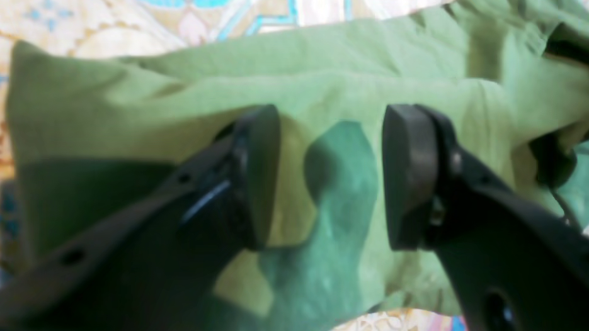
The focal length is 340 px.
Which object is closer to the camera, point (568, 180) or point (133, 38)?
point (133, 38)

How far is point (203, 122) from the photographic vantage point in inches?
4.74

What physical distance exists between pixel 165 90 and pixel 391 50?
0.105 meters

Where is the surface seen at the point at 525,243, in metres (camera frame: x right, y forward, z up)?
(0.043, 0.059, -0.015)

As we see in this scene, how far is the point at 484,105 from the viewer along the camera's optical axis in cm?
17.3

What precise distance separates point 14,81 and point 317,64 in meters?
0.100

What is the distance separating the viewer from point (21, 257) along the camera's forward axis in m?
0.117

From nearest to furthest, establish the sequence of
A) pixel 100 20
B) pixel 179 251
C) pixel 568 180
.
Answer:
1. pixel 179 251
2. pixel 100 20
3. pixel 568 180

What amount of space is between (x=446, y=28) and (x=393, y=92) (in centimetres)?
7.0

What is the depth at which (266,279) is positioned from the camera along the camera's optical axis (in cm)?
13.7

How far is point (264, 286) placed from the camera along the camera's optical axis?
0.136m

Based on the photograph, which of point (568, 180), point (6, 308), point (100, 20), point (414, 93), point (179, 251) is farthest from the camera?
point (568, 180)

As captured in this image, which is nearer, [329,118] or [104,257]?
[104,257]

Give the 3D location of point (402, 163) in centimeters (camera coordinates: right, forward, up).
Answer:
(2.8, 8.7, 0.1)

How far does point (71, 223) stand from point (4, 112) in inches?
1.56

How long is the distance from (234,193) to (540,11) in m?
0.244

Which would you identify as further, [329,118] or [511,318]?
[329,118]

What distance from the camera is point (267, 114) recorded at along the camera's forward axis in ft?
0.359

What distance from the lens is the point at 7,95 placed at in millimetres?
114

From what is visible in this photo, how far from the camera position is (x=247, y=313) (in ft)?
0.441

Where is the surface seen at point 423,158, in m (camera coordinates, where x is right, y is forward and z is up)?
(0.031, 0.080, 0.002)

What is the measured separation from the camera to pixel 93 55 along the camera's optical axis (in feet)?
0.399

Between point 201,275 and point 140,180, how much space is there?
1.74 inches
